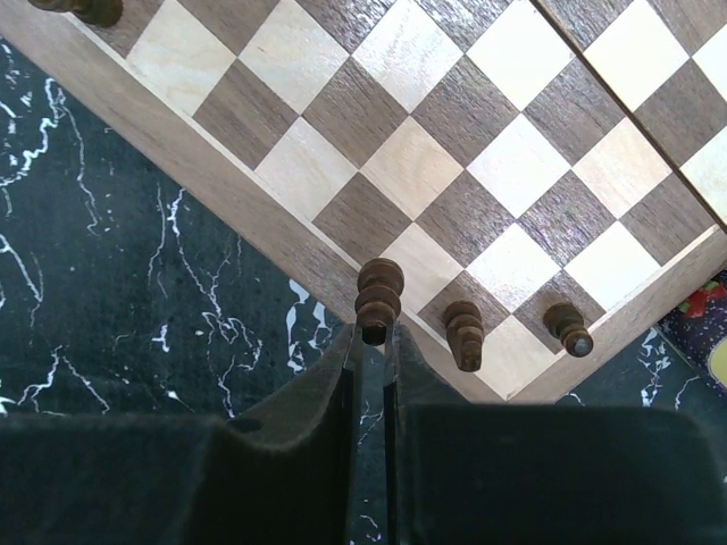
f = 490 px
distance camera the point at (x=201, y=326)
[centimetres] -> About 25.8cm.
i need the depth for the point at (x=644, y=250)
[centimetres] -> Around 20.1cm.
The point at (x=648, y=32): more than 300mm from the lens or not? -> No
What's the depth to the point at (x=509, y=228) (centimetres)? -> 20.2cm or so.
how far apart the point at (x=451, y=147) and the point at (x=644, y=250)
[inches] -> Just about 3.7in.
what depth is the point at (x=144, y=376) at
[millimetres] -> Maybe 271mm.
